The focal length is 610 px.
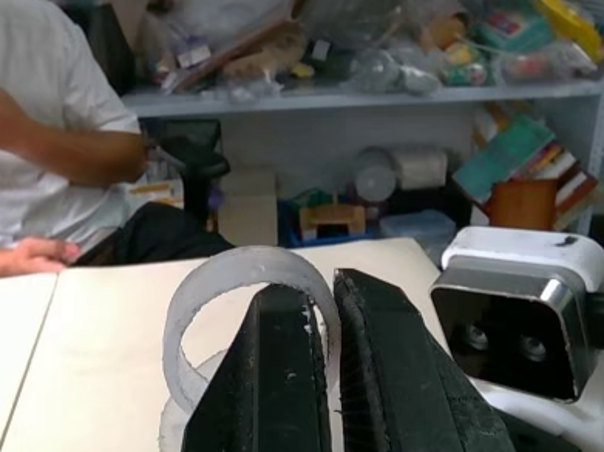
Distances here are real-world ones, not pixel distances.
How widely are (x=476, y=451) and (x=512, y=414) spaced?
13.6cm

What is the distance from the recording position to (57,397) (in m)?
0.44

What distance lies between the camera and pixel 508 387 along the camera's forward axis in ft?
0.60

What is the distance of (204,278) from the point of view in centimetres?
9.7

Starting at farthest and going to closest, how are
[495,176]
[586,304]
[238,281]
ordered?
[495,176] > [586,304] > [238,281]

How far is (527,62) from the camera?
5.019 feet

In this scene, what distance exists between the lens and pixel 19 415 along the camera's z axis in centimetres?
42.0

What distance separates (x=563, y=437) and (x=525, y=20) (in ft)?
5.13

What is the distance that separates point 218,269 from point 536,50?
1.63 meters

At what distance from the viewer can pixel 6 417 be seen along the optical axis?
0.42 metres

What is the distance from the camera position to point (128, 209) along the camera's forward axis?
105.4cm

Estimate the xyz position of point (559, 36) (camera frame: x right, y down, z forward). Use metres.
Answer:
(0.637, -0.471, 1.557)

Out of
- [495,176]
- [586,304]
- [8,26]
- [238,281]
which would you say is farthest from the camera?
[495,176]

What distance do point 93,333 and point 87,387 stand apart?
0.07 m

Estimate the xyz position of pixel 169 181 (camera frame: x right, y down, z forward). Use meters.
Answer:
(-0.297, -0.099, 1.347)

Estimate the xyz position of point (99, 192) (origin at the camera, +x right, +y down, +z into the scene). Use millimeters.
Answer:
(-337, -56, 995)

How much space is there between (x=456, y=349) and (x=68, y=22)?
35.65 inches

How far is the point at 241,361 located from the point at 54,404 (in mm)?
412

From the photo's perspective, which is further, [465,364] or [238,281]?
[465,364]

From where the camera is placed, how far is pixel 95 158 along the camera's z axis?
3.015 ft

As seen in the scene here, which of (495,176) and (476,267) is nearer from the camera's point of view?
(476,267)

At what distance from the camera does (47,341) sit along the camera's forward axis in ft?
1.65

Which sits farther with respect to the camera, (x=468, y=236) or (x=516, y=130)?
(x=516, y=130)
